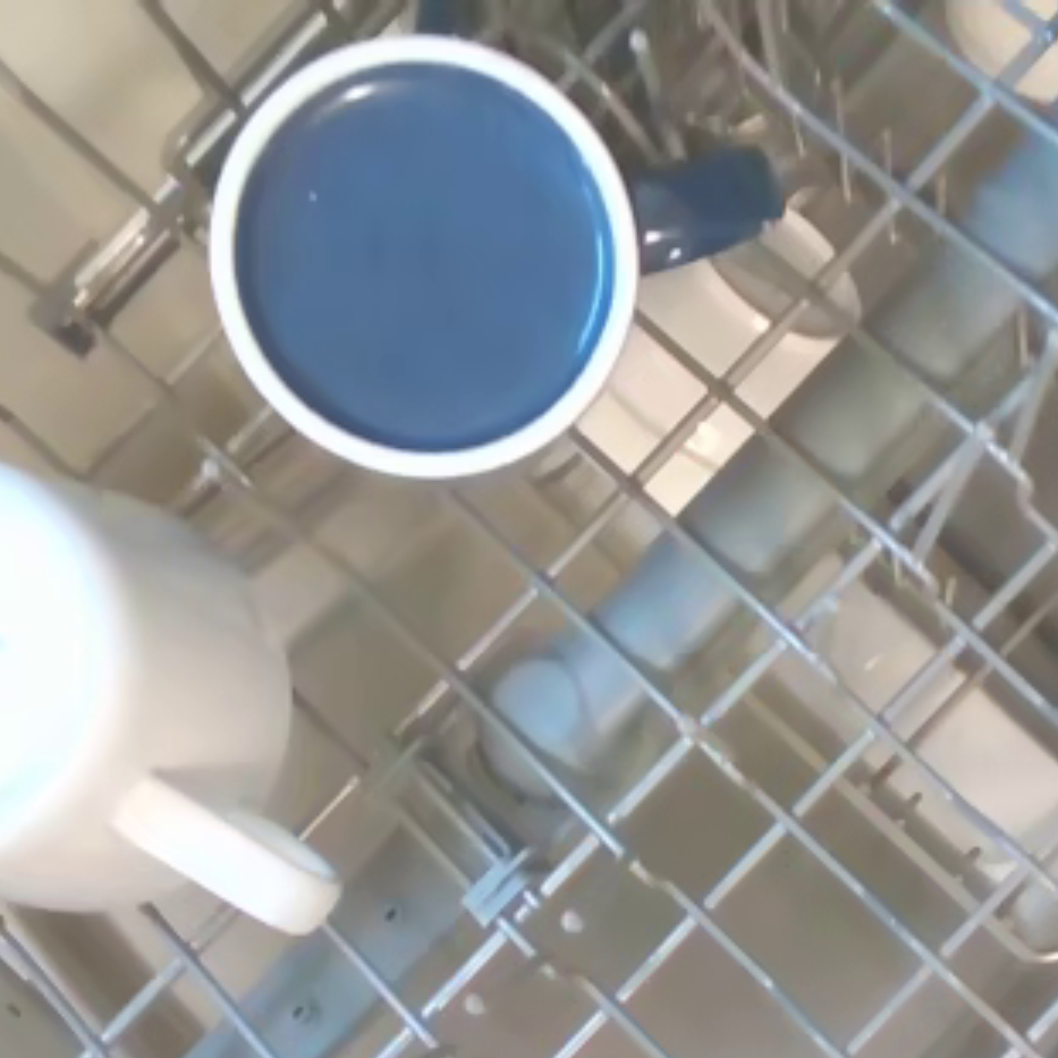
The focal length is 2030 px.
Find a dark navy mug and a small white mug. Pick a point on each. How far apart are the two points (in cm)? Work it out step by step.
Dark navy mug: at (423, 260), depth ≈ 41.0 cm
Small white mug: at (8, 682), depth ≈ 41.9 cm
Gap across the image ≈ 12.0 cm
Depth gap = 41.9 − 41.0 = 0.9 cm
Distance = √(gap across the image² + depth gap²) = √(12.0² + 0.9²) = 12.0 cm
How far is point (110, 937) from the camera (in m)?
0.746
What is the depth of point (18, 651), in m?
0.418
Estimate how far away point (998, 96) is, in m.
0.477
